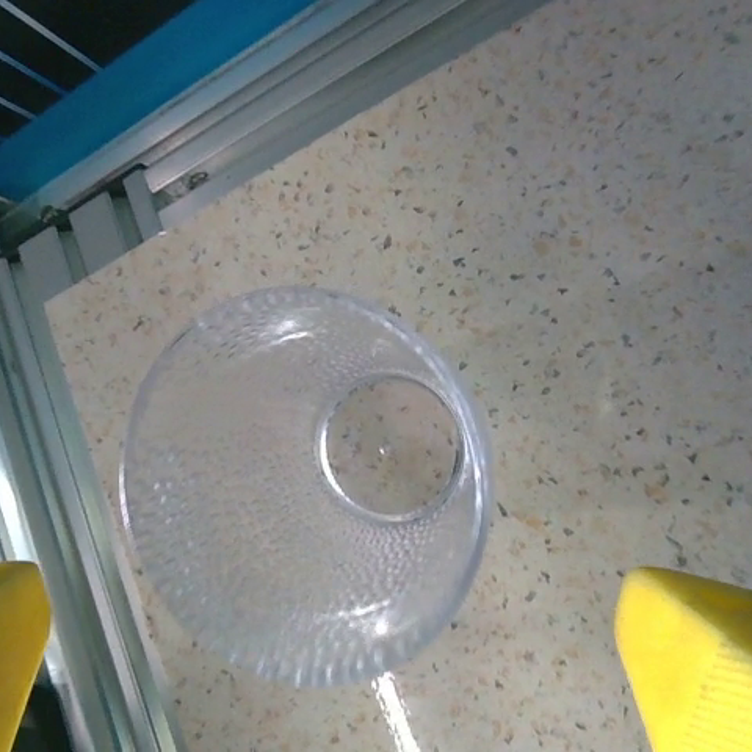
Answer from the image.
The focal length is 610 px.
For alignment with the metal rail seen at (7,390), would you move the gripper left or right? left
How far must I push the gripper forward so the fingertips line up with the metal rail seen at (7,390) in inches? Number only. 5.8
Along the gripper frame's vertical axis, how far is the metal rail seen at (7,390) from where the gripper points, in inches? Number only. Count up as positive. -1.8
